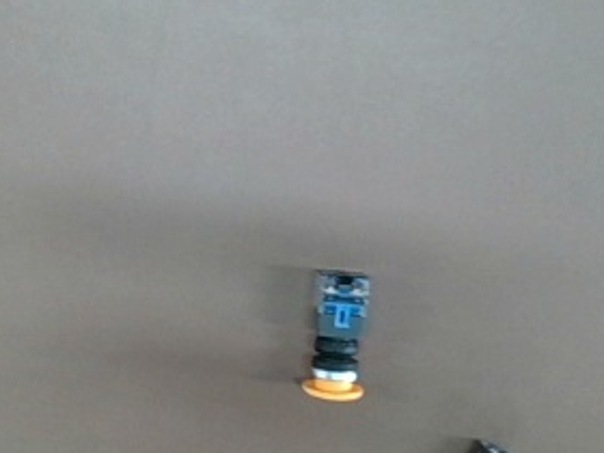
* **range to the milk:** Milk not visible
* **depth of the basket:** No basket visible
* **button position in the image:** (339, 333)
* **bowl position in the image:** No bowl visible
